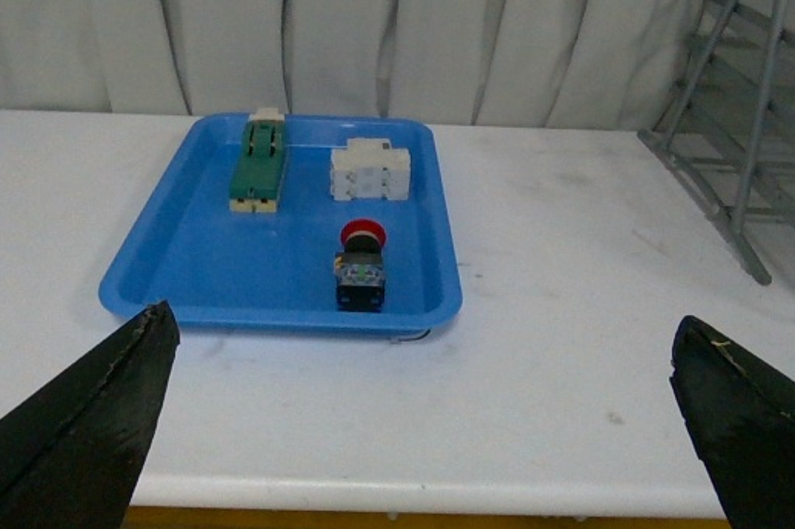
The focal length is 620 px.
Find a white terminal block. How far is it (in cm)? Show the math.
Position in the image: (368, 168)
Endpoints: (331, 169), (409, 169)
Size in the image = 409 - 331 = 78 px
True size ~ 7.4 cm
Depth = focal length * true size / size in the image = 620 * 7.4 / 78 = 58.8 cm
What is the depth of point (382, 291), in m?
0.453
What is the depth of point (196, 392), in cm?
40.4
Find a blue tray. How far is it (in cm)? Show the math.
Position in the image: (231, 271)
Endpoints: (140, 216), (449, 229)
Size in the image = sqrt((449 - 140)**2 + (229 - 216)**2) = 309 px
True size ~ 26.1 cm
Depth = focal length * true size / size in the image = 620 * 26.1 / 309 = 52.4 cm
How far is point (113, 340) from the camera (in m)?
0.086
